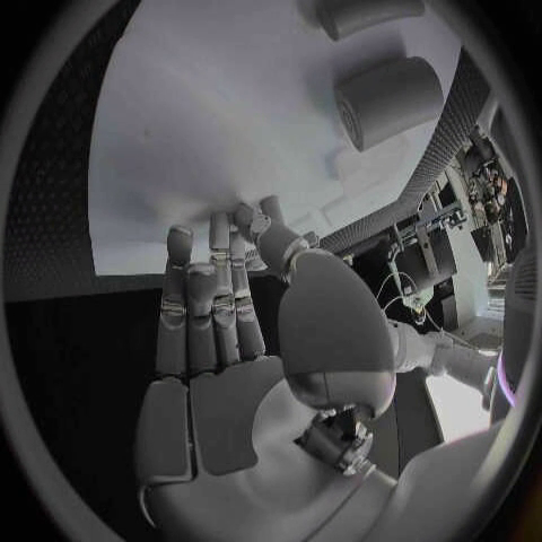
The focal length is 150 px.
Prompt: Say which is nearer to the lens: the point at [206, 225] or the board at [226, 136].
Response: Closer: the board at [226, 136]

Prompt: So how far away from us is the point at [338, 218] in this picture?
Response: Roughly 251 millimeters from the viewpoint.

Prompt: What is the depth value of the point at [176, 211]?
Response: 97 millimeters or so.

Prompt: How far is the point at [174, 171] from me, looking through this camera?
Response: Estimated at 68 millimeters.

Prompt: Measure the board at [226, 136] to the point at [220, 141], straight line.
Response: ~4 millimeters

